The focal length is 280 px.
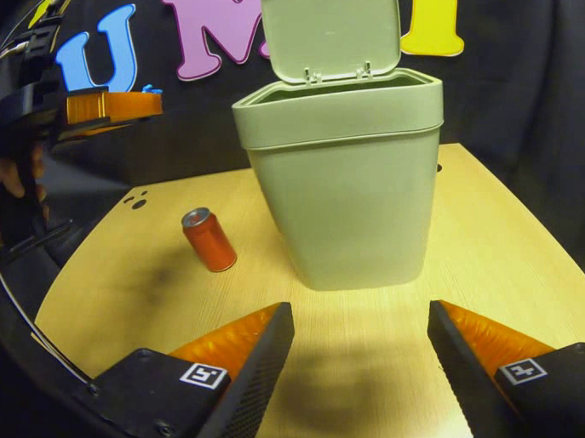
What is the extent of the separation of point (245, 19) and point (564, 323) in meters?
0.82

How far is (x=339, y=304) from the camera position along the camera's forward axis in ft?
1.19

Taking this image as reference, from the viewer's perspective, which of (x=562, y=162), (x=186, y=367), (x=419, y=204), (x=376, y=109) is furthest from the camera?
(x=562, y=162)

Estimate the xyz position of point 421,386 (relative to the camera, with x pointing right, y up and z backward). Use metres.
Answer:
(0.125, -0.220, -0.228)

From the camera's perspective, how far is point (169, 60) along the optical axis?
0.51 meters

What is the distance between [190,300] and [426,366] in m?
0.37

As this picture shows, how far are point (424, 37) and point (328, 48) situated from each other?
291mm

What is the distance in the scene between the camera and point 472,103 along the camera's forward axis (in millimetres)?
510

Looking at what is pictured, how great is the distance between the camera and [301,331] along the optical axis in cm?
34.1

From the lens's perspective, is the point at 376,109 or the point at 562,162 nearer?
the point at 376,109

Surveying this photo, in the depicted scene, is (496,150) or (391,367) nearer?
(391,367)

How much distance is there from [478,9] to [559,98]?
33.2 cm

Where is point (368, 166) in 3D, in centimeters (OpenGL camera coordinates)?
(6.7, 5.4, -23.5)

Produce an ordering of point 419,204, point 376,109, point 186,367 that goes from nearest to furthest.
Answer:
point 186,367, point 376,109, point 419,204

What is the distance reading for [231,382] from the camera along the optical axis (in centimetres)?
8.2

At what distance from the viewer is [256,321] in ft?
0.44

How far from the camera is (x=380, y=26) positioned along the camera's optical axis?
27.9 cm

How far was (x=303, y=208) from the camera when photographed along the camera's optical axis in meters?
0.28

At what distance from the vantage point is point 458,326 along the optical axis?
0.337ft

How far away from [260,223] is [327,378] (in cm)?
37.3

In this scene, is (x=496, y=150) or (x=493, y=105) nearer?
(x=493, y=105)

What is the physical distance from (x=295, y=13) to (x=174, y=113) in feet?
1.57

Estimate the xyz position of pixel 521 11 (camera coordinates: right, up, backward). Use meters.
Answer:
(0.482, 0.539, -0.267)
